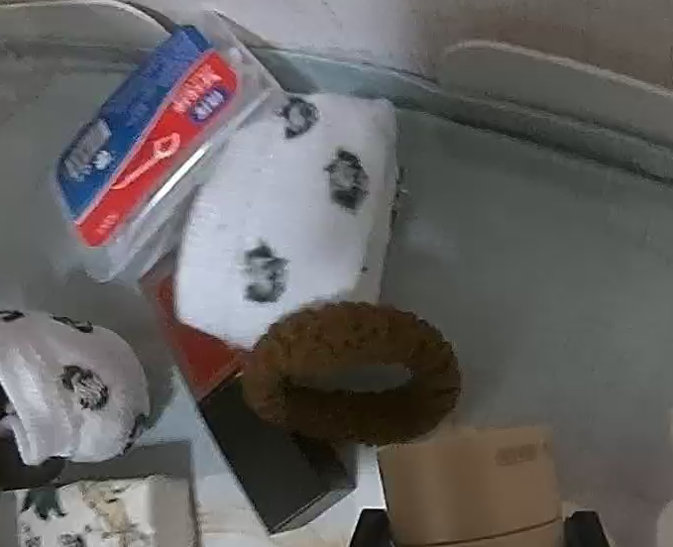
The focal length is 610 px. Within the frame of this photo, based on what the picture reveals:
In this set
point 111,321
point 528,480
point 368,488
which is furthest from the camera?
point 111,321

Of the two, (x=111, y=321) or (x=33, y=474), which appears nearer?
(x=33, y=474)

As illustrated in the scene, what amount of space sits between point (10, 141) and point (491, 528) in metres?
0.253

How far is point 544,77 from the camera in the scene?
12.6 centimetres

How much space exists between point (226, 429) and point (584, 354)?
0.292 feet

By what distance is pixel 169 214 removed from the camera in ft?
0.567

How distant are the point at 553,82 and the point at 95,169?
0.131m

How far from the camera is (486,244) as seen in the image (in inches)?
5.96

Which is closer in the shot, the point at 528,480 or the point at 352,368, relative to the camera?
the point at 528,480

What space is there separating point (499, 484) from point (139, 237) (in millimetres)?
123

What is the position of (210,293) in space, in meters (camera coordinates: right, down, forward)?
(-0.028, 0.004, 0.133)

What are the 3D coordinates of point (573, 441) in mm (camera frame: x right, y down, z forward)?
(55, 39, 131)

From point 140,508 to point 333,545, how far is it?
52 mm

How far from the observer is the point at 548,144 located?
0.150 m

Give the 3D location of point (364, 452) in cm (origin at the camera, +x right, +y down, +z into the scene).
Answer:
(0.6, 4.4, 14.8)

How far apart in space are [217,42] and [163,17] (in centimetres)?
2.8

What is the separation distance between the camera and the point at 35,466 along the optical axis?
0.465ft

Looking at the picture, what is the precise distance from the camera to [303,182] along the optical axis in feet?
0.437

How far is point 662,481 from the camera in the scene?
12.0 centimetres

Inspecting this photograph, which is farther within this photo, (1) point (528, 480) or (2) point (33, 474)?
(2) point (33, 474)

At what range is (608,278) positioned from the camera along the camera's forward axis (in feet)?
0.452

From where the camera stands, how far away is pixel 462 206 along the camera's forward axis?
156 millimetres

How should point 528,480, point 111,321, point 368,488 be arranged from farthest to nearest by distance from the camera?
point 111,321 → point 368,488 → point 528,480
